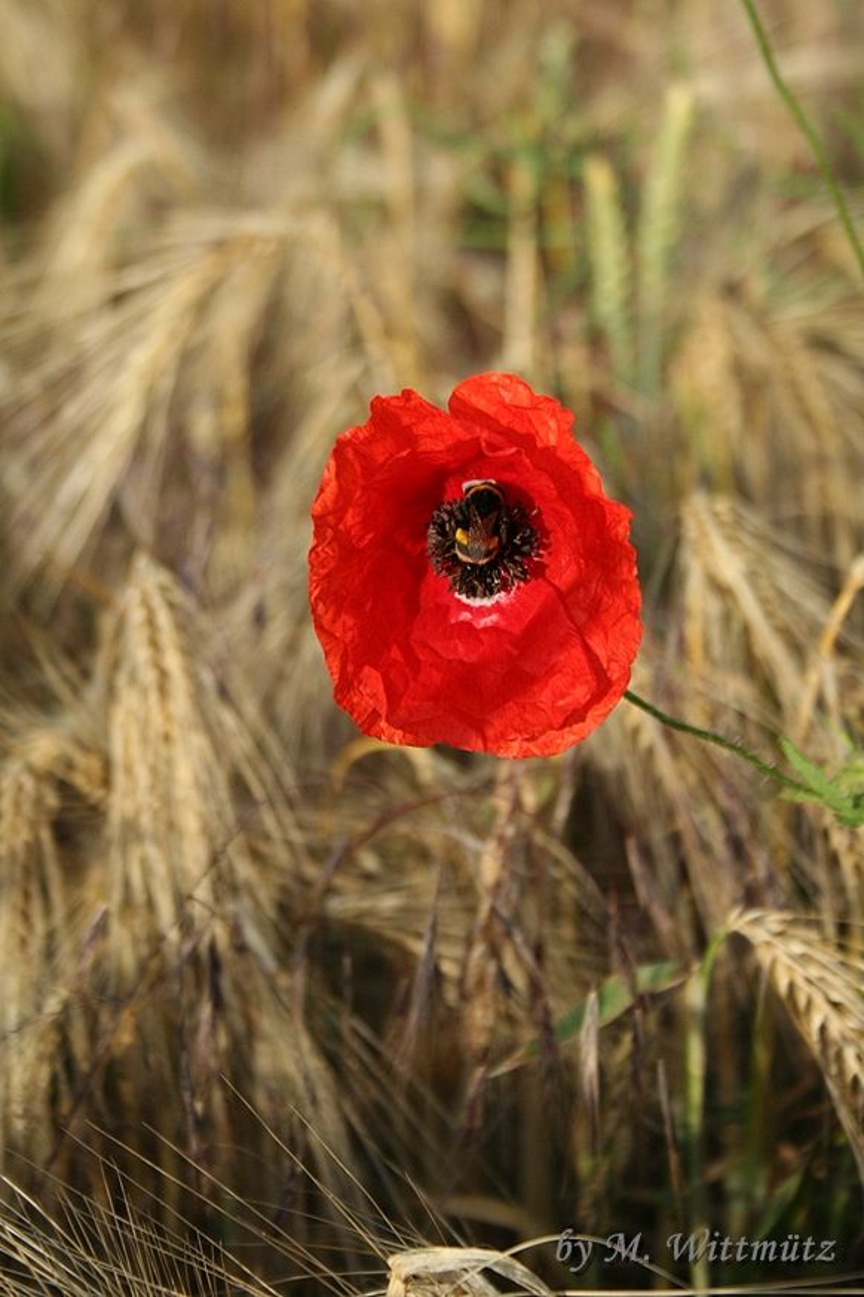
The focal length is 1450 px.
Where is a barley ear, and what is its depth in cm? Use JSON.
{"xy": [661, 230], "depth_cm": 42.3}
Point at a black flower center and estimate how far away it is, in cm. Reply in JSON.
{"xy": [481, 542], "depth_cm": 27.5}
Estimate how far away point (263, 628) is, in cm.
37.2
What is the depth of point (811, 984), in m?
0.261
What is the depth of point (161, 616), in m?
0.324
